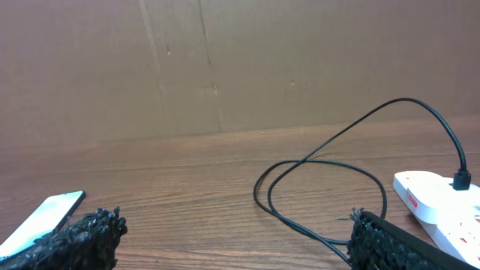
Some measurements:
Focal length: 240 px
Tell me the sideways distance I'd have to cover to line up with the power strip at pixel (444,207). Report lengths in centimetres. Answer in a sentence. Measured left/right from the fingertips, the power strip at pixel (444,207) sits 21.9 cm to the right.
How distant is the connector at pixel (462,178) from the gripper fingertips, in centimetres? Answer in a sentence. From the end effector fingertips to the connector at pixel (462,178) it is 29.5 cm.
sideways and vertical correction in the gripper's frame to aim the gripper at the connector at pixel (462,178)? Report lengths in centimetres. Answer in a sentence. The sideways and vertical offset from the gripper's axis to the connector at pixel (462,178) is 24.2 cm to the right and 8.2 cm down.
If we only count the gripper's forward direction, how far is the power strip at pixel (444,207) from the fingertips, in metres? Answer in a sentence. Looking down the gripper's axis, the fingertips are behind the power strip at pixel (444,207) by 0.131 m.
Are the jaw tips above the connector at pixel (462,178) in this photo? No.
